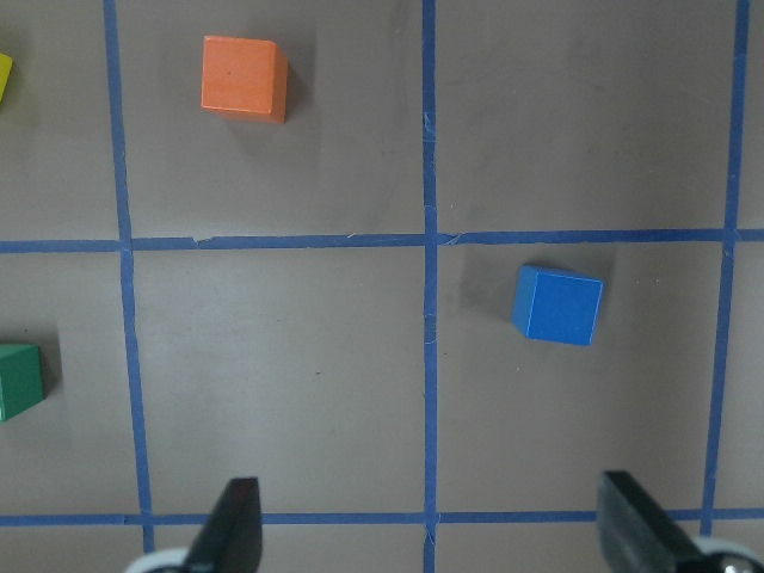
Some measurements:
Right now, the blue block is 10.4 inches from the gripper tips.
